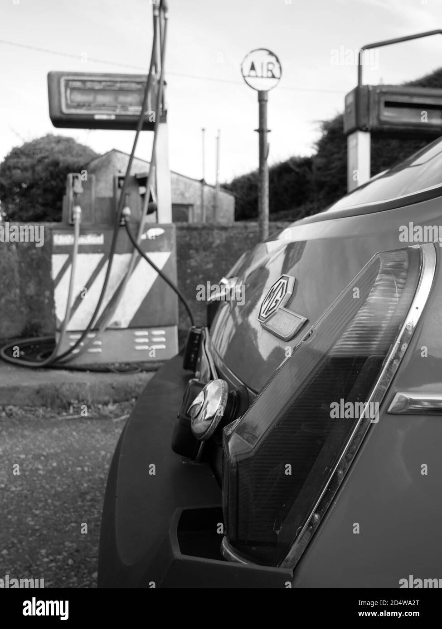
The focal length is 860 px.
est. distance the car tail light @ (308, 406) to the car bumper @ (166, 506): 17.6 centimetres
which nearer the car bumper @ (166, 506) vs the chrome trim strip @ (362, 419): The chrome trim strip
